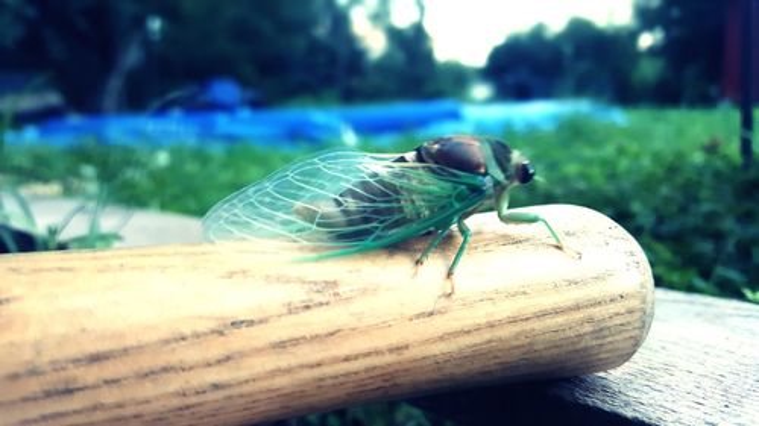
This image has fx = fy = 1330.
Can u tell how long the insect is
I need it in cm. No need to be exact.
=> 5 cm
